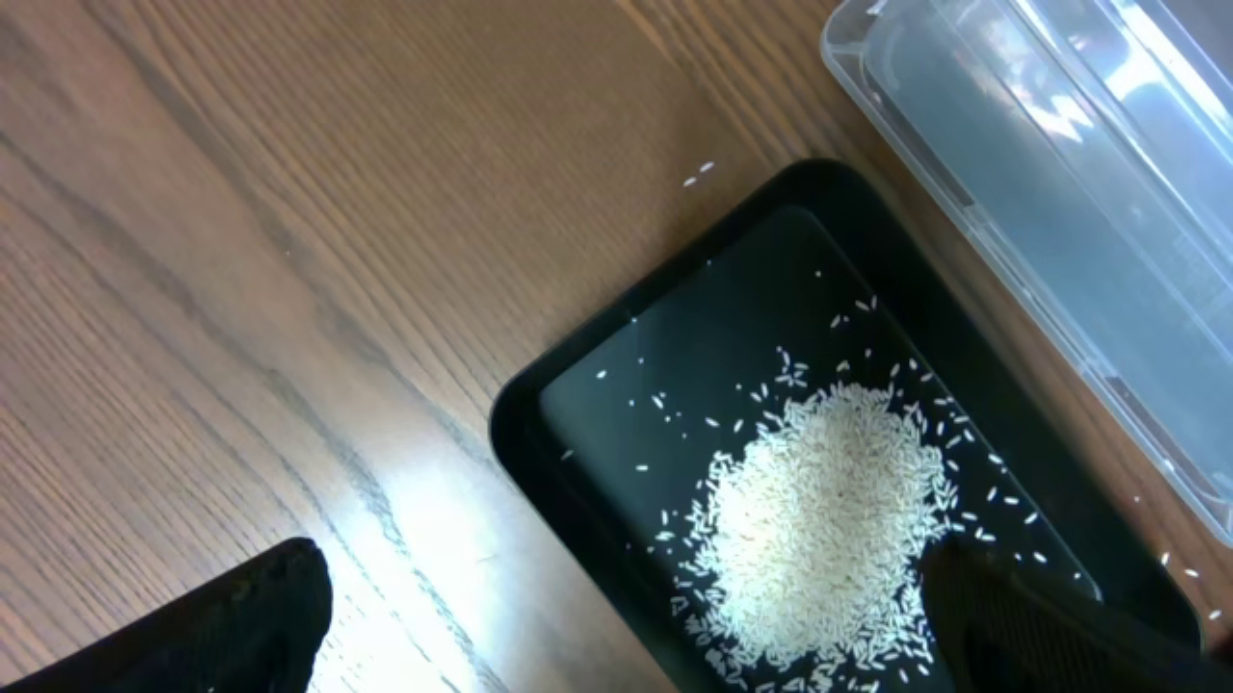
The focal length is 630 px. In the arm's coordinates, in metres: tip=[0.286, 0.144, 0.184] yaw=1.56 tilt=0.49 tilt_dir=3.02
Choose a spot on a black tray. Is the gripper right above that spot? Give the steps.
Black tray: at (812, 251)
Going straight down, the gripper lands at: (593, 436)
Error right in the picture ≈ 0.099 m
Error up in the picture ≈ 0.086 m
Picture right, in the arm's axes = (cos(yaw), sin(yaw)) = (cos(1.56), sin(1.56)) = (0.011, 1.000)
Picture up, in the arm's axes = (-sin(yaw), cos(yaw)) = (-1.000, 0.011)
Move = error right · picture right + error up · picture up = 0.099 · (0.011, 1.000) + 0.086 · (-1.000, 0.011) = (-0.085, 0.100) m
New position = tip + move = (0.286, 0.144) + (-0.085, 0.100) = (0.201, 0.244) m
Distance to move = √((-0.085)² + 0.100²) = 0.131 m
Lined up (within 0.02 m)? 0.131 ≥ 0.02, so no
